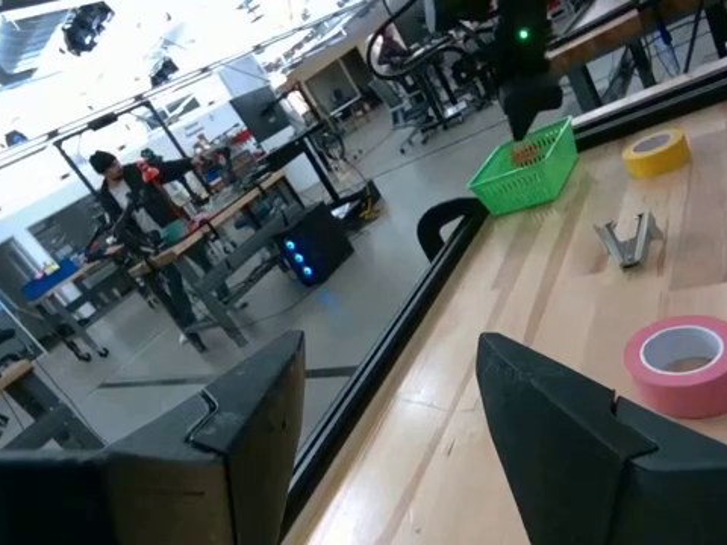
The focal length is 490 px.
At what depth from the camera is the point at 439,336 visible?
47.4 centimetres

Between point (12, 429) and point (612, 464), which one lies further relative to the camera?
point (12, 429)

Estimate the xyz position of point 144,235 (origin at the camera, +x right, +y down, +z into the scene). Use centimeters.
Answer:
(-133.6, -22.7, 296.6)

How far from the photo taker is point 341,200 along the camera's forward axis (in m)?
3.703

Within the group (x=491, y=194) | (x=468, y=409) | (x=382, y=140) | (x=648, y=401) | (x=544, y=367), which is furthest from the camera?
(x=382, y=140)

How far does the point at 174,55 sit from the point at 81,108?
3.018 feet

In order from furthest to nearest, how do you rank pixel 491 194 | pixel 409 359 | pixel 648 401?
1. pixel 491 194
2. pixel 409 359
3. pixel 648 401

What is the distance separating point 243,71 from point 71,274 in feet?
7.366

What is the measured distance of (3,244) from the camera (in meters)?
3.593

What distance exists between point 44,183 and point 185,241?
1960 millimetres

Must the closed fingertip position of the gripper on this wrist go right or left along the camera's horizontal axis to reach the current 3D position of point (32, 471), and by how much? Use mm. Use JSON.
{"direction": "left", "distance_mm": 32}

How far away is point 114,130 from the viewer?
154.30 inches

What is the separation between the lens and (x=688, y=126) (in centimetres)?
56.4

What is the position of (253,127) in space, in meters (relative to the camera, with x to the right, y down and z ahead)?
(-0.885, -1.164, 3.938)

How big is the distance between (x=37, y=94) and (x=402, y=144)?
3.115m

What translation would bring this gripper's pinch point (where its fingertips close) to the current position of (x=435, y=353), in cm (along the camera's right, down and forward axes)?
(5.8, 5.5, 34.6)

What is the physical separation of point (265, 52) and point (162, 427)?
4.865 meters

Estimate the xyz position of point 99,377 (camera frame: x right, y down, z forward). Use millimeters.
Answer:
(-1981, 788, 3618)

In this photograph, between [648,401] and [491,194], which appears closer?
[648,401]

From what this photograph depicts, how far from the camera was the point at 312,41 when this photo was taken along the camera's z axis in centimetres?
450.7

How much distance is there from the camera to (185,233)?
294.8 cm

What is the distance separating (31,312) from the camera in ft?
11.464

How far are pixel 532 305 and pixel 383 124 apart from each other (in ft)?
14.633

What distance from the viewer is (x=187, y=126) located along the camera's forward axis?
13.676 feet

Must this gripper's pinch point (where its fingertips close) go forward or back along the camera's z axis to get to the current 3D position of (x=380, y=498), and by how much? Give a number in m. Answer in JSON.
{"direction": "forward", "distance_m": 0.232}

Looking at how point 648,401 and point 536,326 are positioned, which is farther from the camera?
point 536,326

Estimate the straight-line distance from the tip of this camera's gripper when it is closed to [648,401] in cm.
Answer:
24.7
